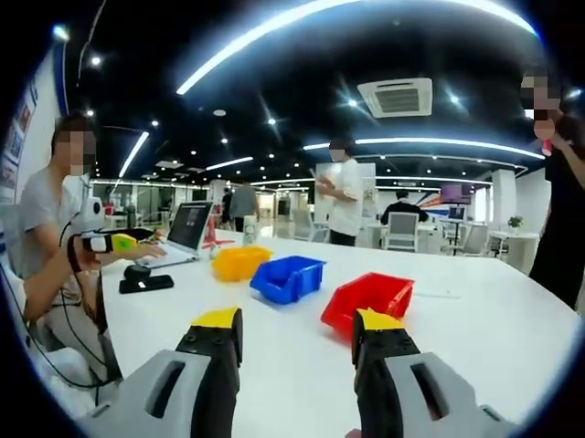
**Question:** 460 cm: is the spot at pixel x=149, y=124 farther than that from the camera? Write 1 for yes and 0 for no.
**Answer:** 0

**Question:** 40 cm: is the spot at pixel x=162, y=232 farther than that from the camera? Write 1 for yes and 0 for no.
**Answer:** 1

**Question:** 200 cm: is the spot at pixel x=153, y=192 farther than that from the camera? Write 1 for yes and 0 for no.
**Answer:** 1

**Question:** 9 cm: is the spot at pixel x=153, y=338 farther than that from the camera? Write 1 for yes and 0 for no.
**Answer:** 1

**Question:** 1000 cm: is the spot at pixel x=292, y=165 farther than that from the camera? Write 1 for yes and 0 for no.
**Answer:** 0

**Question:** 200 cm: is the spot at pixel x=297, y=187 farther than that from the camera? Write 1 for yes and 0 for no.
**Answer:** 1

